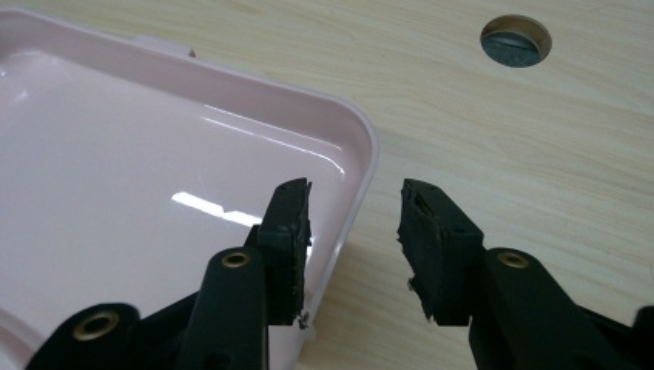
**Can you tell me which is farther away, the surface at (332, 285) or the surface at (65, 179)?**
surface at (332, 285)

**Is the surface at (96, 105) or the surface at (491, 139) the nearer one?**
surface at (96, 105)

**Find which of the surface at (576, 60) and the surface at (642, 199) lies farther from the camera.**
surface at (576, 60)

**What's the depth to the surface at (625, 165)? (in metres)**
0.209

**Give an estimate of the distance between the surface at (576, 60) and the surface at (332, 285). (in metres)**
0.234

